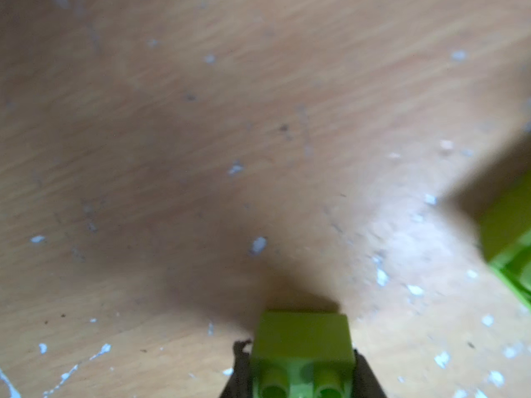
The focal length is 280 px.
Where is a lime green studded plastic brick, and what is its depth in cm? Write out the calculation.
Pixel: (302, 354)
Edge pixels: (253, 375), (351, 380)
Apparent span = √((351 - 253)² + (380 - 375)²) = 98 px
Actual span ≈ 2.9 cm
Distance from the camera = focal length · actual span / apparent span = 280 · 2.9 / 98 = 8.3 cm
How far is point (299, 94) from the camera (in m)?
0.07
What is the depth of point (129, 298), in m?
0.10
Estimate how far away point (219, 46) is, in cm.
7.0
